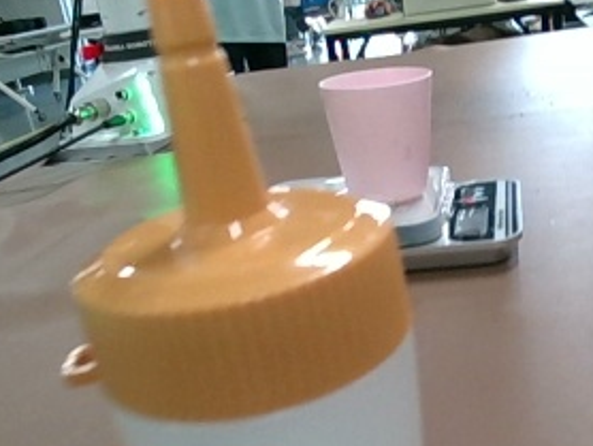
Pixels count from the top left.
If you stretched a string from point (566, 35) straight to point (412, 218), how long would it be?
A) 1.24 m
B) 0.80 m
A) 1.24 m

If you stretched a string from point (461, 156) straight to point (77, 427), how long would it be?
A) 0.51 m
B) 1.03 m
A) 0.51 m

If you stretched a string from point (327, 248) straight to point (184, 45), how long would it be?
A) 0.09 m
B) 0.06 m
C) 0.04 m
C) 0.04 m

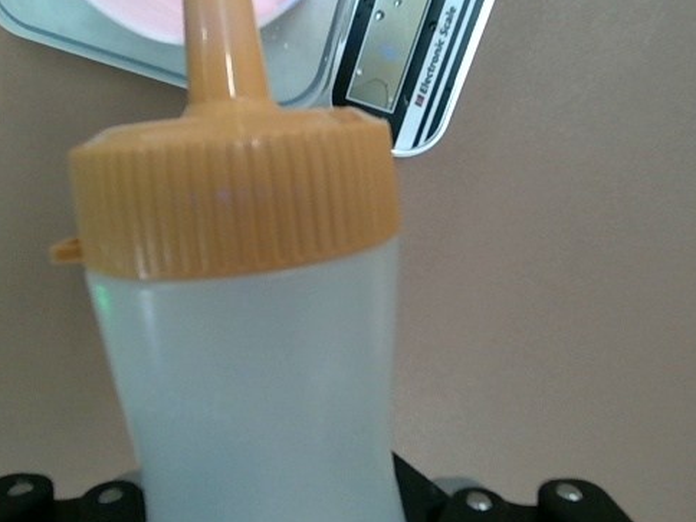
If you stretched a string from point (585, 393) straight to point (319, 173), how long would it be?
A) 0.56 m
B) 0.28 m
B) 0.28 m

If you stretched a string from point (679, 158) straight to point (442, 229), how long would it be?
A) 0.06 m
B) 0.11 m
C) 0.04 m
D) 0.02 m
B) 0.11 m

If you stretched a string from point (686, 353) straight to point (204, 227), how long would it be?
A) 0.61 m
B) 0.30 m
B) 0.30 m

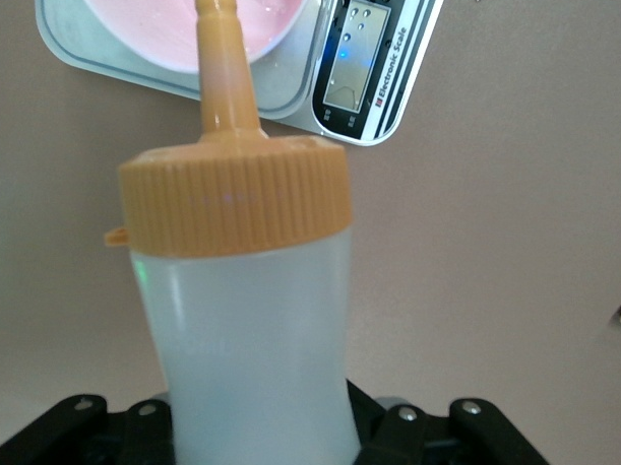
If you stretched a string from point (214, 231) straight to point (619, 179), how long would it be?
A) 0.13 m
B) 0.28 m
B) 0.28 m

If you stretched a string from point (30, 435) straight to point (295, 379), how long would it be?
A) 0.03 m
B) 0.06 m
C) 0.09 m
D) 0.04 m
B) 0.06 m

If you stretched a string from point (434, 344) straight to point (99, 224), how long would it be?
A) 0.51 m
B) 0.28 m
B) 0.28 m

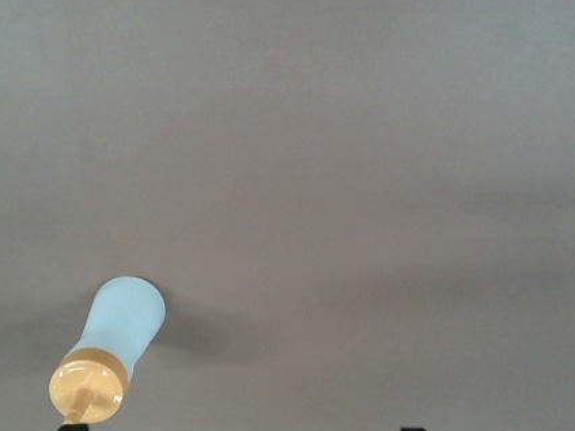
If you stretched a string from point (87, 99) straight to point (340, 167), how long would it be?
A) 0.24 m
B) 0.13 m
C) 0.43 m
A) 0.24 m

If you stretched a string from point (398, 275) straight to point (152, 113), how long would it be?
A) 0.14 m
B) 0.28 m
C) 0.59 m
B) 0.28 m

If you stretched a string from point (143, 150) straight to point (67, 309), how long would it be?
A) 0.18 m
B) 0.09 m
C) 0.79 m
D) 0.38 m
A) 0.18 m

